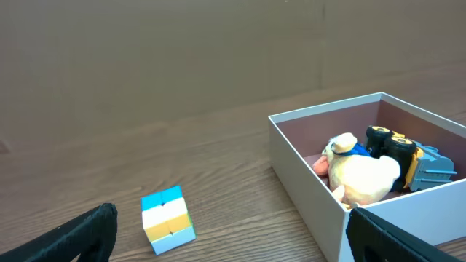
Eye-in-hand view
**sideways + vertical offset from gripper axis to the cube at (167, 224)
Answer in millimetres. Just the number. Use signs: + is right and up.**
[-72, -134]

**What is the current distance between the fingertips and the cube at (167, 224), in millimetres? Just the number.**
192

